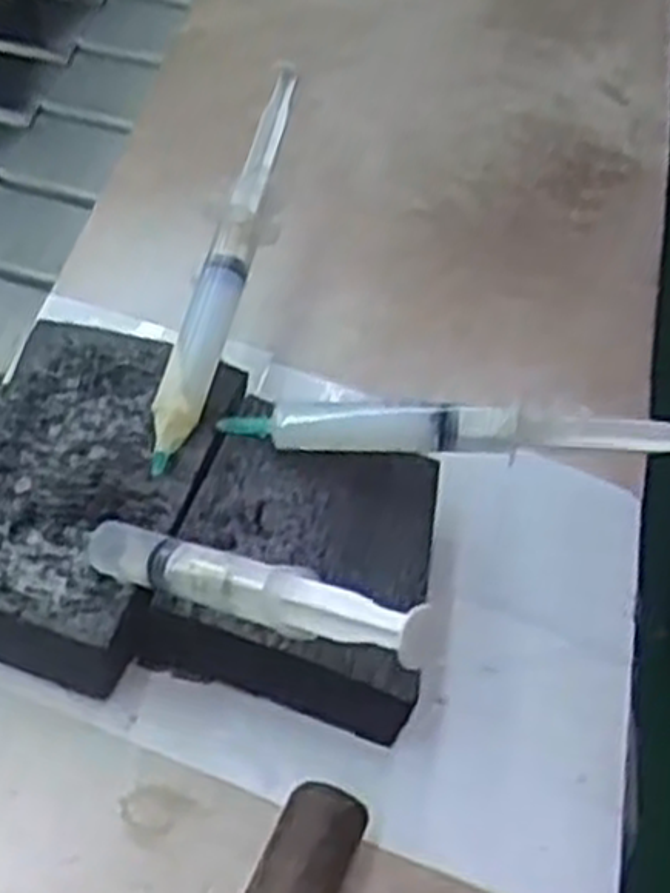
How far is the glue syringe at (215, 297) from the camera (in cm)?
44.1
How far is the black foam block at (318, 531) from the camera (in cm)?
40.9
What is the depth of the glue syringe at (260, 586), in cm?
34.5
